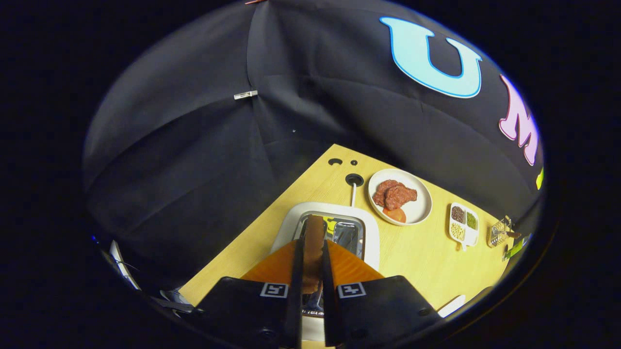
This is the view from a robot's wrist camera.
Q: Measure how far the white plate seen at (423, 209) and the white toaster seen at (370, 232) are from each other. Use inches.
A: about 11.9 in
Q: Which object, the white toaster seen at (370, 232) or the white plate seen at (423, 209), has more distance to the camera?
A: the white plate
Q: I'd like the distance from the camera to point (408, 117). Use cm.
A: about 38.4 cm
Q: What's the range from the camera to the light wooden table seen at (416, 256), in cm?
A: about 28.2 cm
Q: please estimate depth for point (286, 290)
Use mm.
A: about 61 mm
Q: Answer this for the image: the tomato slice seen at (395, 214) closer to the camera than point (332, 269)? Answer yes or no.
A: no
